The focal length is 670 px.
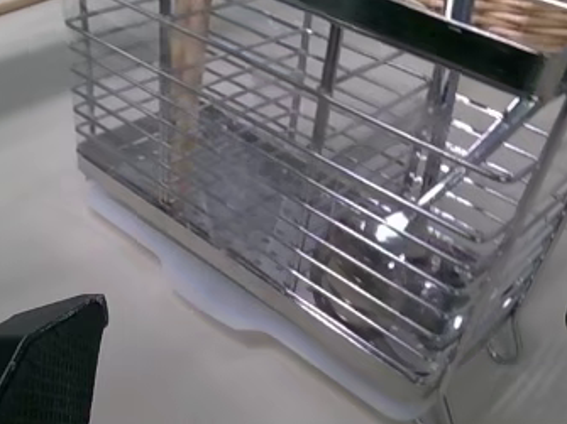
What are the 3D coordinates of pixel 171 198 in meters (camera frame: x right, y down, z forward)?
(-0.047, -0.005, 0.279)

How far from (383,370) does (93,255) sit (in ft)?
0.492

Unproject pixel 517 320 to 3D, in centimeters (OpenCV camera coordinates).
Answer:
(10.7, 5.0, 30.9)

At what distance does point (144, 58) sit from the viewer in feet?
0.878

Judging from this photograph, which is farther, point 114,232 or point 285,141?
point 114,232

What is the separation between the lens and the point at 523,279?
26.2cm

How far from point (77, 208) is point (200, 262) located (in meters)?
0.094

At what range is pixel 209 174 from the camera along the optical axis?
259mm

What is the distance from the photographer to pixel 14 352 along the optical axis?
0.232ft

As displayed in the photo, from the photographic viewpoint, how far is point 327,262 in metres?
0.237

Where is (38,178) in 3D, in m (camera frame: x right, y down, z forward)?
(-0.131, -0.018, 0.352)

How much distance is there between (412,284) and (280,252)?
5.4cm

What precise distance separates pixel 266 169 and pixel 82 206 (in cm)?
14.0

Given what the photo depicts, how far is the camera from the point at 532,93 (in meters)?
0.156

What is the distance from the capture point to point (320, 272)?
0.786ft

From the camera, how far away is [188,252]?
282 millimetres

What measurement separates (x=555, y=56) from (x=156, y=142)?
165 millimetres

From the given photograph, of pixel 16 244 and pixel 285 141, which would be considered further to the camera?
pixel 16 244

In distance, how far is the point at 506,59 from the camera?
0.154 m

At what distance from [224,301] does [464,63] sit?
15.2 cm
